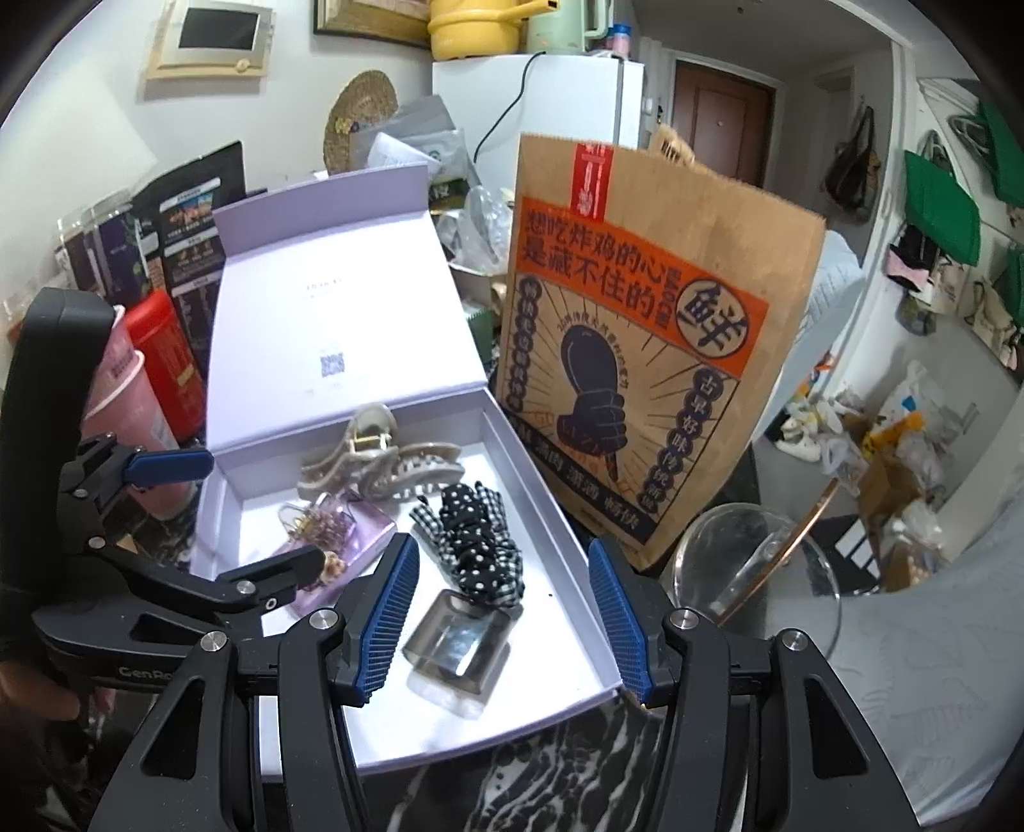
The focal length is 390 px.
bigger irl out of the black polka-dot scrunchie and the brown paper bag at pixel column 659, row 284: the brown paper bag
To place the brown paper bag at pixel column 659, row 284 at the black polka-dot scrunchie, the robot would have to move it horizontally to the left in the image.
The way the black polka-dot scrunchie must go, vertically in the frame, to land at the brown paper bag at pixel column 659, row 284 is up.
